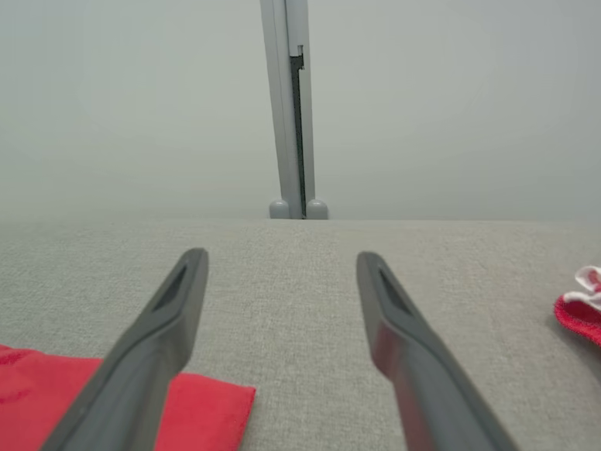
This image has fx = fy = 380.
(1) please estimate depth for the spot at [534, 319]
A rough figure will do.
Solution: Around 0.26 m.
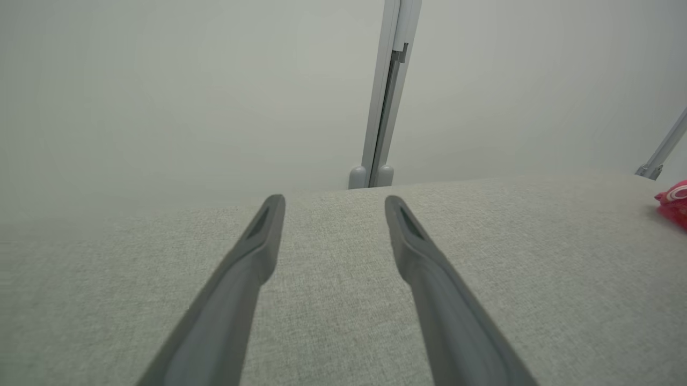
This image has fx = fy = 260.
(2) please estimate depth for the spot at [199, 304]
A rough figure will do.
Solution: Around 0.06 m.
